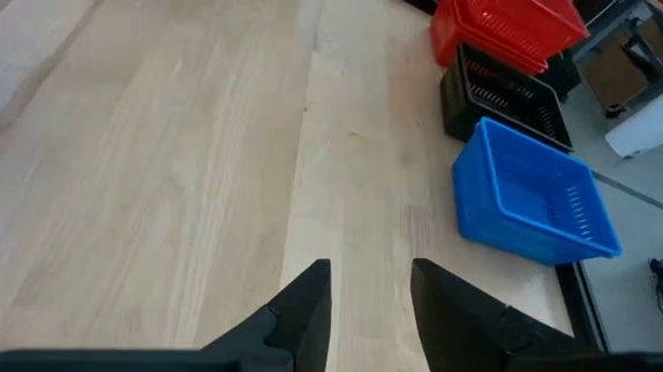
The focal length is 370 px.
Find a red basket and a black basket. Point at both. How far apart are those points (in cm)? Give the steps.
Red basket: at (539, 24), depth ≈ 46.1 cm
Black basket: at (488, 90), depth ≈ 48.4 cm
Difference across the image ≈ 9.3 cm
Depth difference = 48.4 - 46.1 = 2.3 cm
Distance = sqrt(difference across the image^2 + depth difference^2) = sqrt(9.3^2 + 2.3^2) = 9.6 cm
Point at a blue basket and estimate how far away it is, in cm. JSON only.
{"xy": [524, 194], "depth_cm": 42.3}
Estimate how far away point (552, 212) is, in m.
0.416
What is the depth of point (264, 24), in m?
0.385
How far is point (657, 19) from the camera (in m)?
2.775
